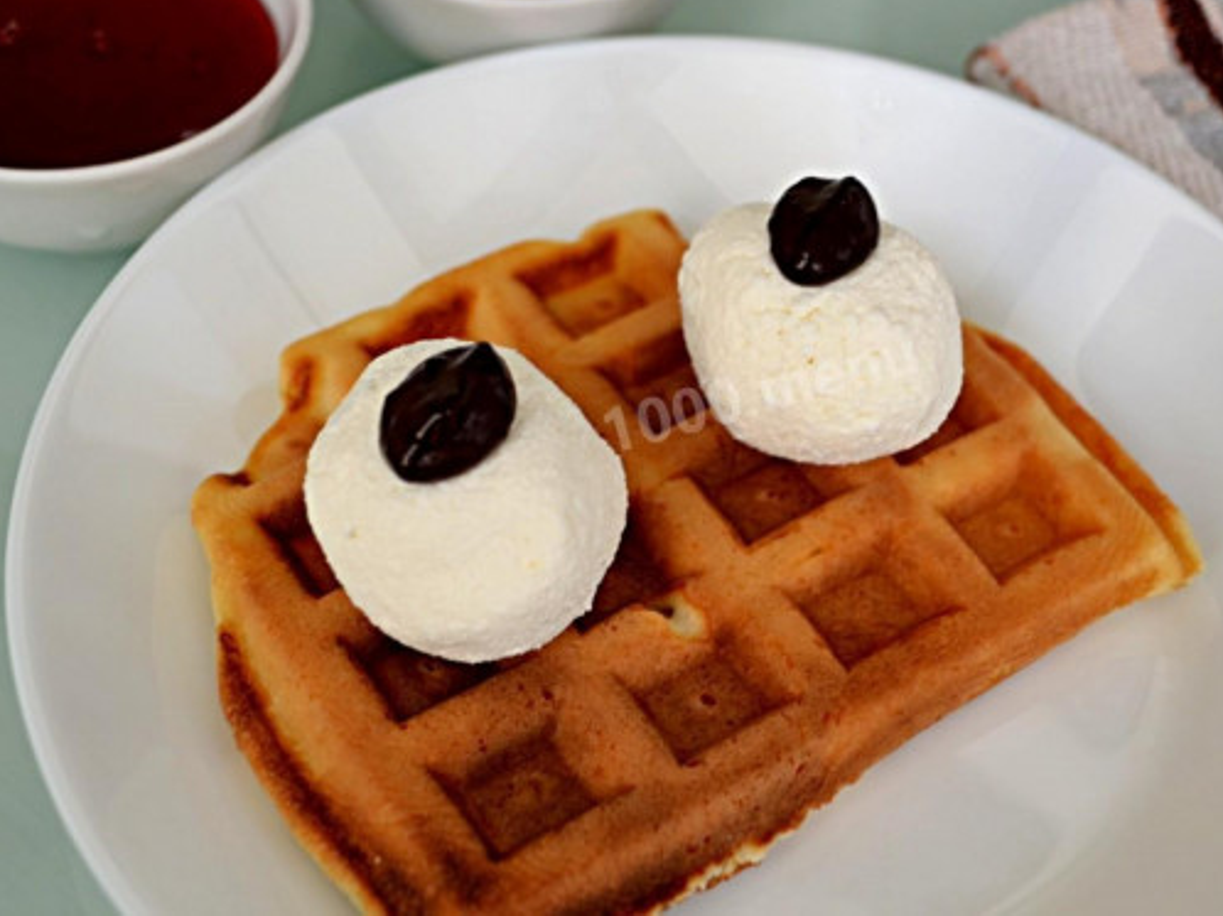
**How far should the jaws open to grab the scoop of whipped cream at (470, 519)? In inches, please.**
1.7 in

